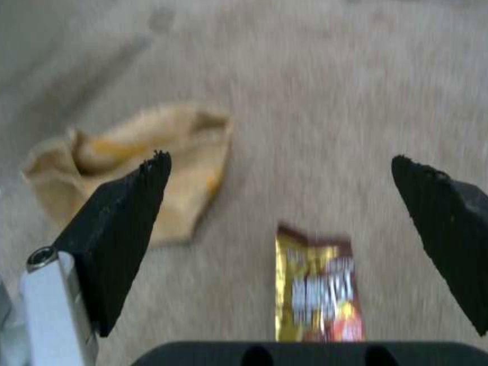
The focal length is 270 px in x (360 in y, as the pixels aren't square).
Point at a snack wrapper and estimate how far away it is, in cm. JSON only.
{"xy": [317, 304], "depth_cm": 20.7}
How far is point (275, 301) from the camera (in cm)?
22.2
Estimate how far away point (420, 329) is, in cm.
20.4
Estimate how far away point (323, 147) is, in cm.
30.9
